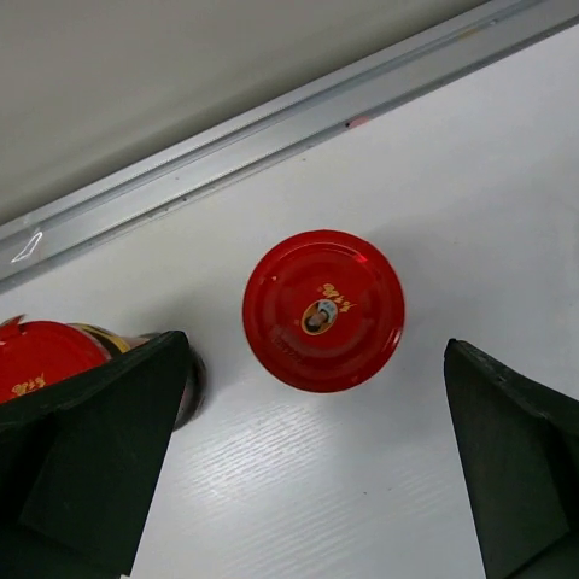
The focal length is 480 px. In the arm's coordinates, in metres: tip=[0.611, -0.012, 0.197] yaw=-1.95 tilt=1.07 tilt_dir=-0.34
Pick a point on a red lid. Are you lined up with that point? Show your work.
Red lid: pixel (323, 308)
Spot straight below the gripper: (324, 354)
Error right in the image ~ 0.000 m
Error up in the image ~ 0.018 m
Image right, in the arm's axes = (cos(yaw), sin(yaw)) = (cos(-1.95), sin(-1.95)) = (-0.370, -0.929)
Image up, in the arm's axes = (-sin(yaw), cos(yaw)) = (0.929, -0.370)
Move = error right * image right + error up * image up = 0.000 * (-0.370, -0.929) + 0.018 * (0.929, -0.370) = (0.017, -0.007) m
Goal = tip + move = (0.611, -0.012) + (0.017, -0.007) = (0.628, -0.019) m
Length of the move = sqrt(0.017**2 + (-0.007)**2) = 0.018 m
Lined up (within 0.02 m)? 0.018 < 0.02, so yes
